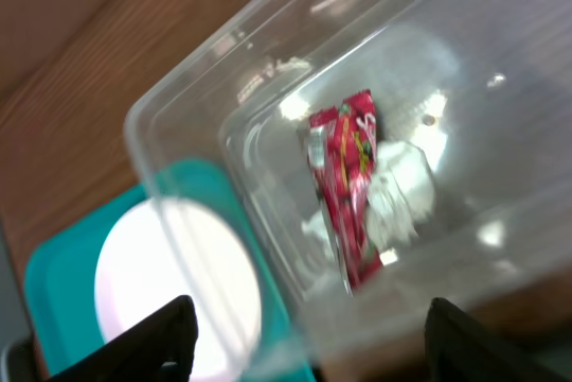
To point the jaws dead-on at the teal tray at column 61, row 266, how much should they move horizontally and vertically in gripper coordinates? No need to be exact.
left by 11 in, down by 7 in
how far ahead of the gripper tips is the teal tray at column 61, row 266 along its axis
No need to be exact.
roughly 10 in
